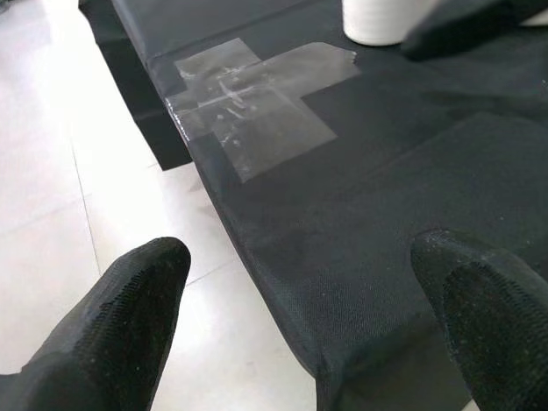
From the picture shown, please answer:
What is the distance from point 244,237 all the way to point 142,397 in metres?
0.159

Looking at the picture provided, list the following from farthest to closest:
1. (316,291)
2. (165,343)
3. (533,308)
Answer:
(316,291)
(165,343)
(533,308)

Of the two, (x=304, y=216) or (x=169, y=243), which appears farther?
(x=304, y=216)

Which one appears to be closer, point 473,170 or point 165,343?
point 165,343

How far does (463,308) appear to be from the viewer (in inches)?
3.00

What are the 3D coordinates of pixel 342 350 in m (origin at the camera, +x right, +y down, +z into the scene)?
(0.033, 0.070, 0.172)

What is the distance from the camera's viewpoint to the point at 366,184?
0.231 meters

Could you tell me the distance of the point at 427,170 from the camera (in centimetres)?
22.7

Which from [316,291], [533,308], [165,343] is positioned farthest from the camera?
[316,291]

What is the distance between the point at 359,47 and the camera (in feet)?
1.072

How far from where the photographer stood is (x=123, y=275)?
7.3 cm

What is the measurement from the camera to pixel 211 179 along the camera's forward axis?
0.885ft

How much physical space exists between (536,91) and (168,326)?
0.282m

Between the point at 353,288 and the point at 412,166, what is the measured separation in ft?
0.310

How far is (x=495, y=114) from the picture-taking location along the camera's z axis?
24.1 centimetres

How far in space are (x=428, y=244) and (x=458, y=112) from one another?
0.195 m

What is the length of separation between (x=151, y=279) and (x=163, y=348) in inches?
0.64

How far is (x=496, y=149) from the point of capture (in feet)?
0.739

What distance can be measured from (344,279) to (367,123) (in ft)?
0.419

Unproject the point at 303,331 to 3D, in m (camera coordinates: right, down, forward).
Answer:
(0.015, 0.064, 0.182)

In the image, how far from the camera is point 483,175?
0.216 metres

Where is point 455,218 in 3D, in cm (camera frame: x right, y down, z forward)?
(10.3, 0.8, 20.2)

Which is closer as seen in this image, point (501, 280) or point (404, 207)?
point (501, 280)
